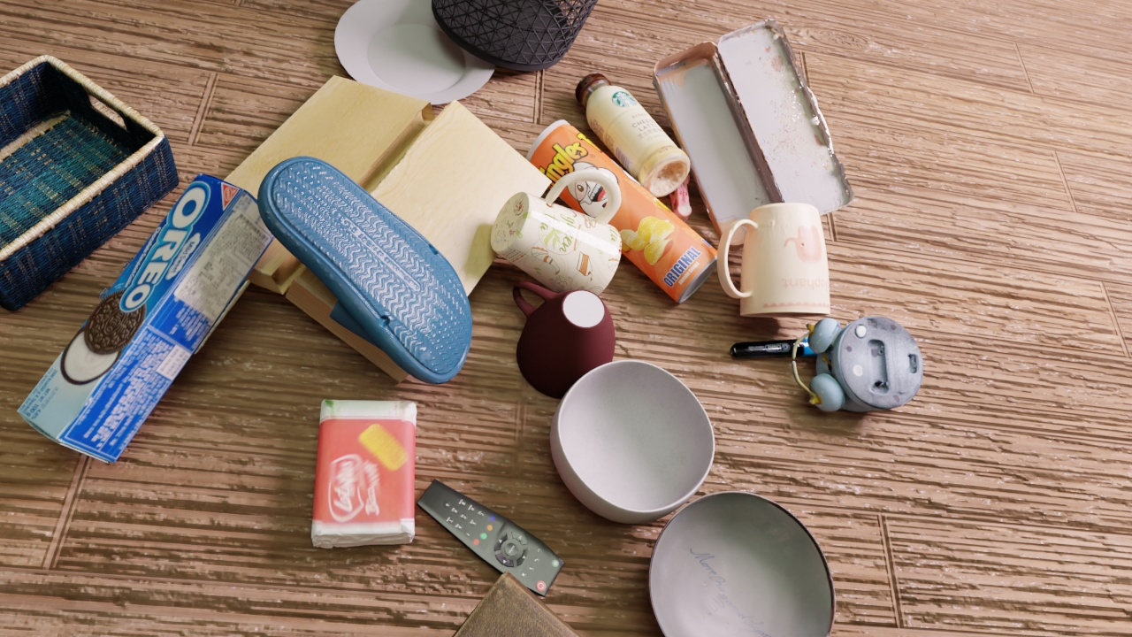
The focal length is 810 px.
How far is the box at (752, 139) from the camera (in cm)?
84.2
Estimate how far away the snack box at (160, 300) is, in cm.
62.4
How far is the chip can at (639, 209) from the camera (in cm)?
80.5
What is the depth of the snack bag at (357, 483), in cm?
64.1
